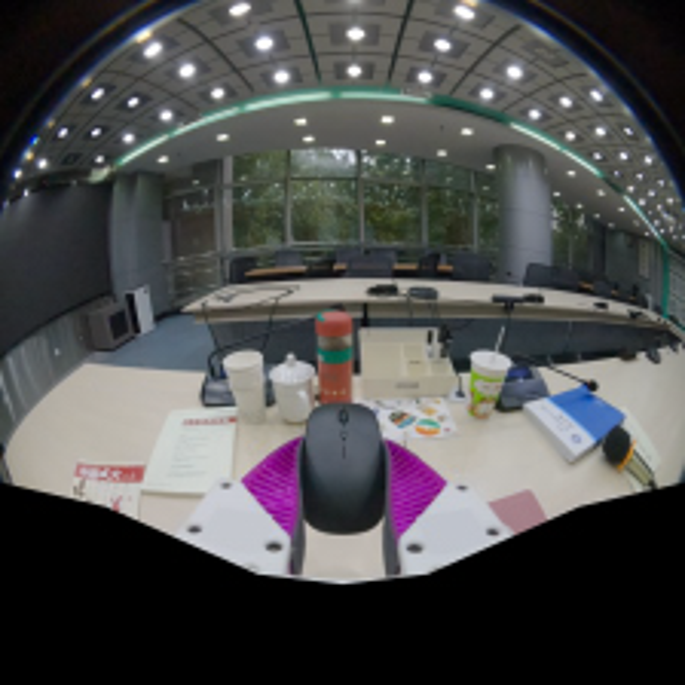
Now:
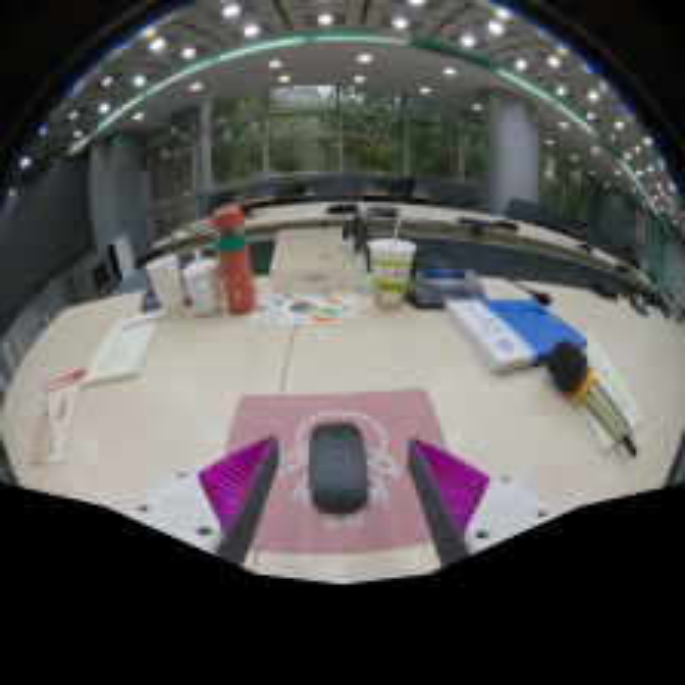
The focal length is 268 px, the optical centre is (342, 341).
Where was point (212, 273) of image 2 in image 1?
[309, 382]
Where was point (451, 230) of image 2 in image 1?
[485, 309]
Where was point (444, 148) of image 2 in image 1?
[455, 211]
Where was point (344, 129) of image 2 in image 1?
[363, 197]
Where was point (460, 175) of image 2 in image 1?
[475, 242]
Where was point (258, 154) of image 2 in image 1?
[276, 218]
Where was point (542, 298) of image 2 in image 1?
[591, 385]
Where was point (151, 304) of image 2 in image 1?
[214, 395]
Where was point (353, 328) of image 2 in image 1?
[458, 440]
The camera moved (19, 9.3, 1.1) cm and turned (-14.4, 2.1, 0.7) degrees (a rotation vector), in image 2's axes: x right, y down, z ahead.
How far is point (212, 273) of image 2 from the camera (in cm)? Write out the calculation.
Match in image 1: (309, 382)
Lens distortion: too large to triangulate
Depth by eye: about 50.0 cm
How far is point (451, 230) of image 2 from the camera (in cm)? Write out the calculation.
Match in image 1: (485, 309)
Lens distortion: too large to triangulate
Depth by eye: about 156.3 cm
